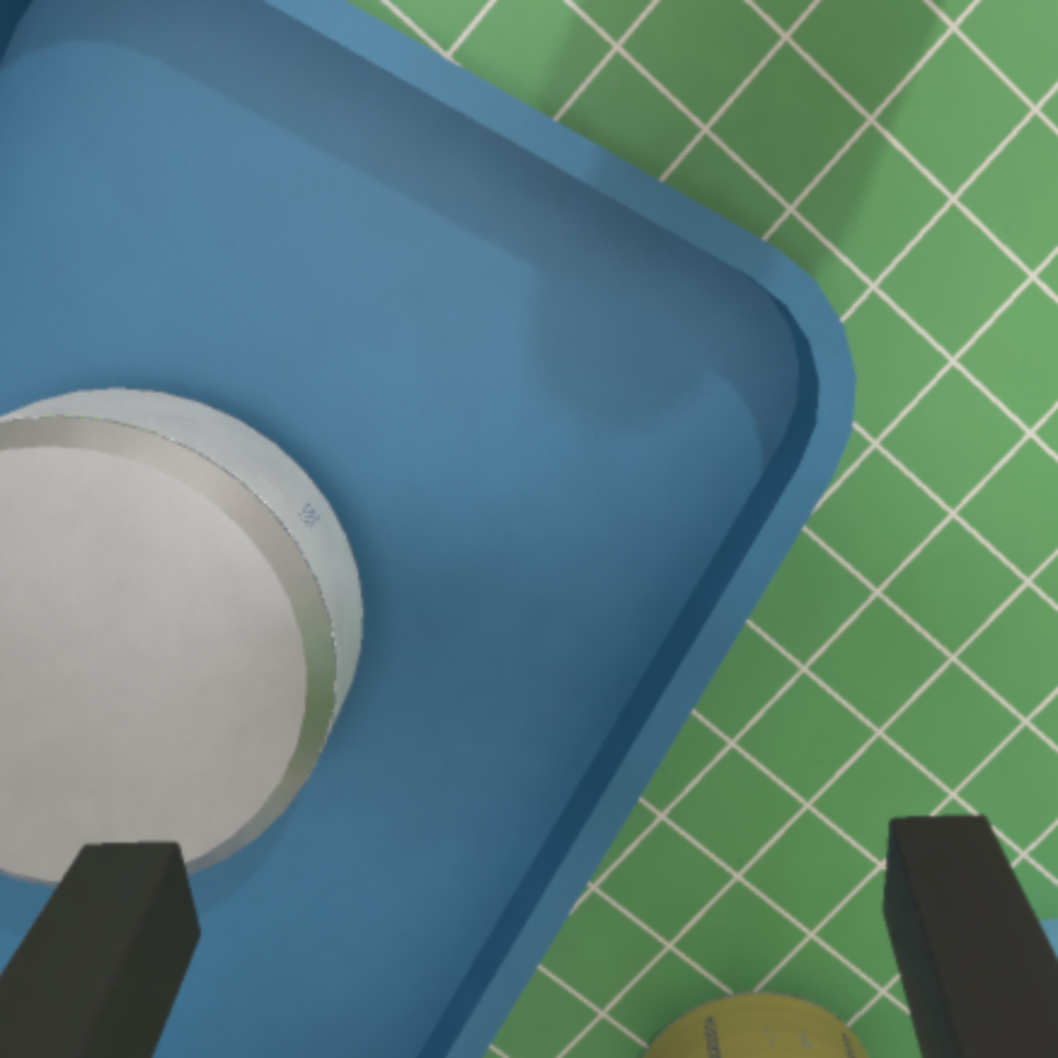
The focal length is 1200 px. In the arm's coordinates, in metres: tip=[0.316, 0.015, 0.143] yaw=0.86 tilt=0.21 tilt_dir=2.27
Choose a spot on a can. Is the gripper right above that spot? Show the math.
Can: at (136, 630)
Spot straight below the gripper: (558, 520)
Offset right in the picture ≈ -0.069 m
Offset up in the picture ≈ -0.005 m
Picture right, in the arm's axes = (cos(yaw), sin(yaw)) = (cos(0.86), sin(0.86)) = (0.652, 0.758)
Picture up, in the arm's axes = (-sin(yaw), cos(yaw)) = (-0.758, 0.652)
Move = offset right * picture right + offset up * picture up = -0.069 * (0.652, 0.758) + (-0.005) * (-0.758, 0.652) = (-0.041, -0.056) m
Target = tip + move = (0.316, 0.015) + (-0.041, -0.056) = (0.275, -0.041) m
Distance to move = sqrt((-0.041)^2 + (-0.056)^2) = 0.069 m
Lined up (within 0.02 m)? 0.069 >= 0.02, so no
